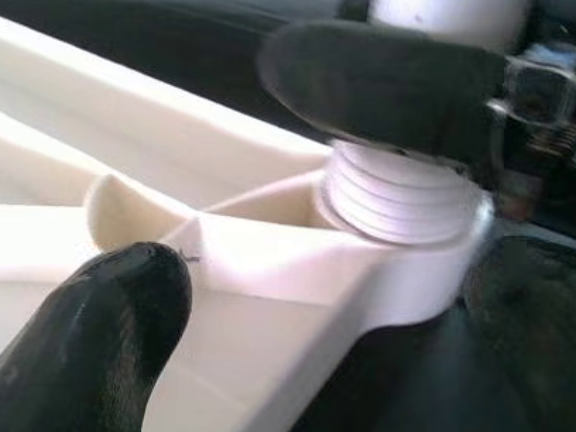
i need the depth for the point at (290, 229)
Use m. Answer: I'd say 0.165 m.
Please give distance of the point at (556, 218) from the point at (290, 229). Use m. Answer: Roughly 0.069 m in a straight line.
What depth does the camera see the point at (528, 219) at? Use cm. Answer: The point at (528, 219) sits about 12.8 cm away.
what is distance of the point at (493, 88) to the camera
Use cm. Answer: Maybe 11.0 cm.
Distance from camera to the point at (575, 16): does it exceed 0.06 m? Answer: Yes.
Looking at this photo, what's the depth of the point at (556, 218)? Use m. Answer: I'd say 0.129 m.
